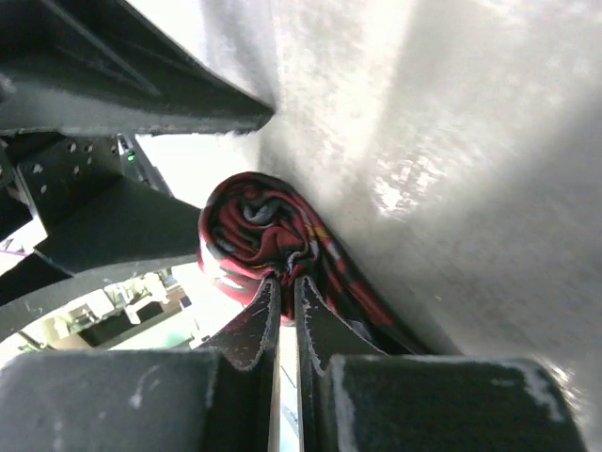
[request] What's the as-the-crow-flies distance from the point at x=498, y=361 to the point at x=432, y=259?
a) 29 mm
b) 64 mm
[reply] b
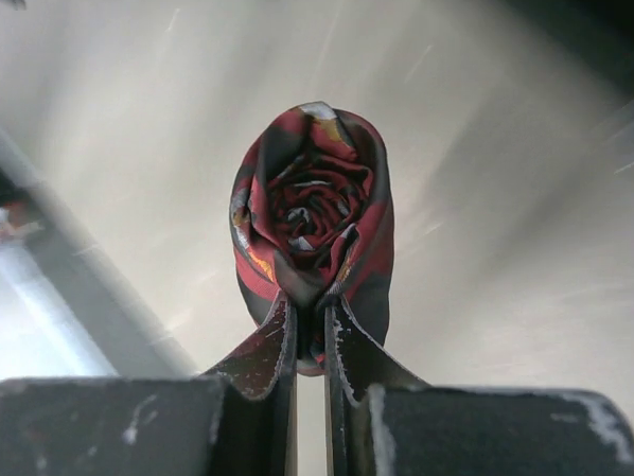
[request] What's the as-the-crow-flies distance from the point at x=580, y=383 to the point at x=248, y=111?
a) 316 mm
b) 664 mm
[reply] a
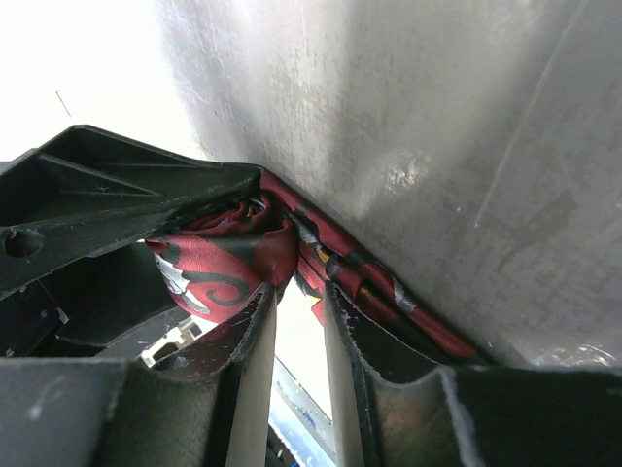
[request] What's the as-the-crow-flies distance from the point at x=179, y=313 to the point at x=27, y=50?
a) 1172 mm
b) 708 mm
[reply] b
